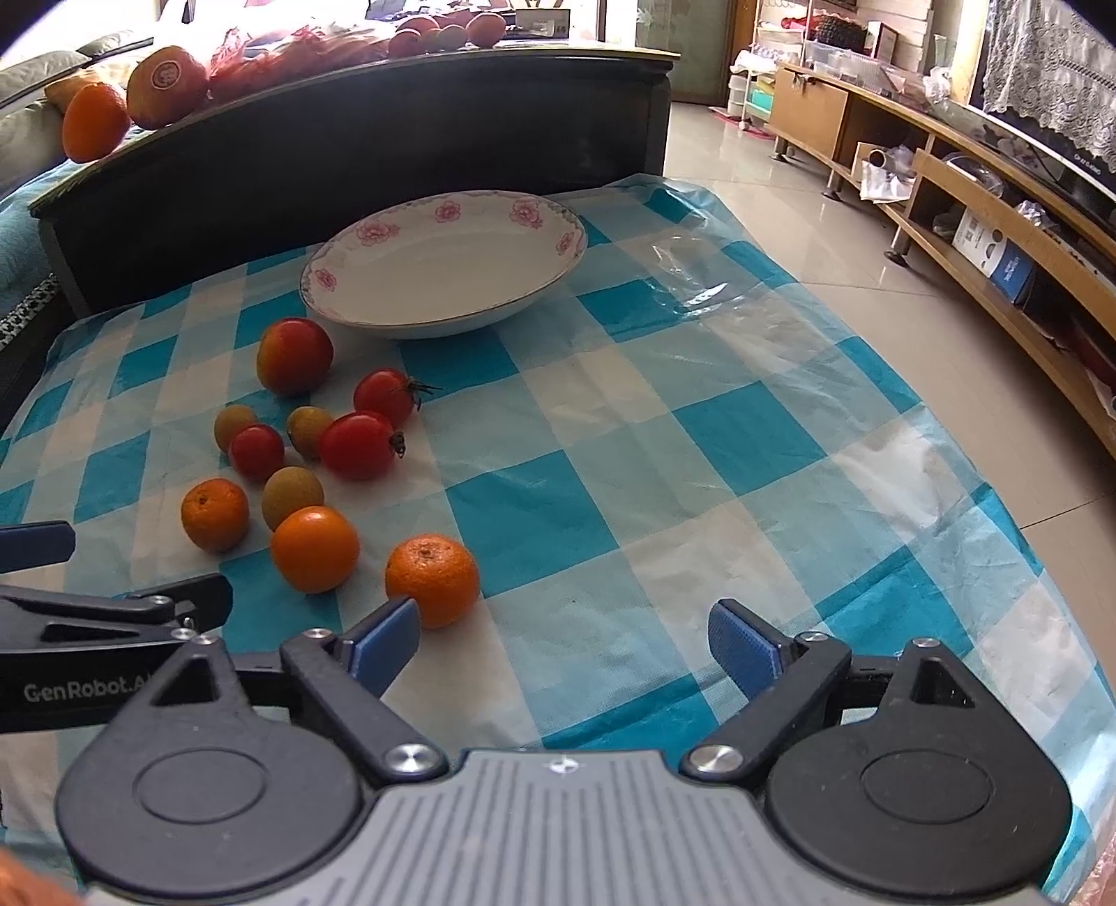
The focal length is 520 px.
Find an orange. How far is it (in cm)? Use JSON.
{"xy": [433, 580], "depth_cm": 16.2}
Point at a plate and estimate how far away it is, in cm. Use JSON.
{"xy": [447, 269], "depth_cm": 31.4}
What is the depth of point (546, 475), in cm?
21.8
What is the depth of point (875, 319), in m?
0.804
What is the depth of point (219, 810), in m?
0.039
